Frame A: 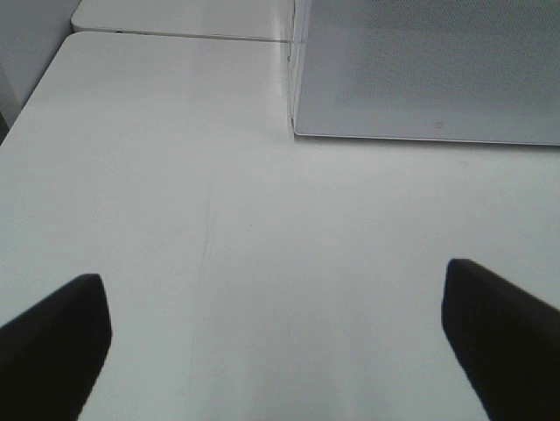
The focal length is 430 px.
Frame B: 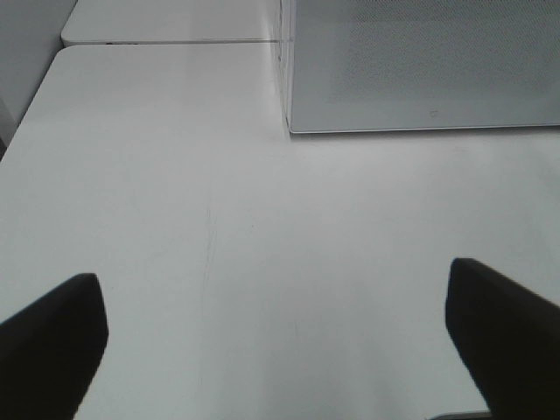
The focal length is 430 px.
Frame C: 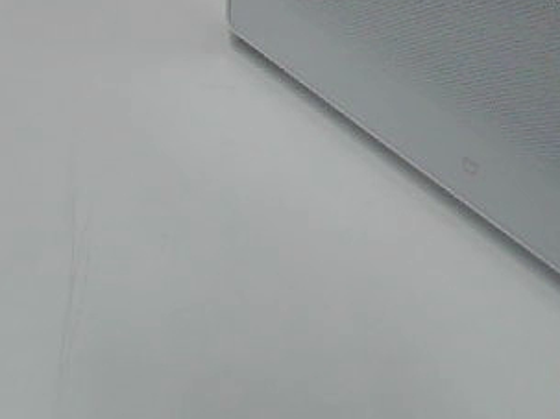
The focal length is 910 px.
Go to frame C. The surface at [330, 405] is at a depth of 39.9 centimeters.
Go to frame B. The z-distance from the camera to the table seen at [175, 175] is 50.5 centimeters.
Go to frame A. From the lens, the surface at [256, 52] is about 66.9 centimeters away.
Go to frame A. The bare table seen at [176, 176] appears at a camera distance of 48.5 centimeters.
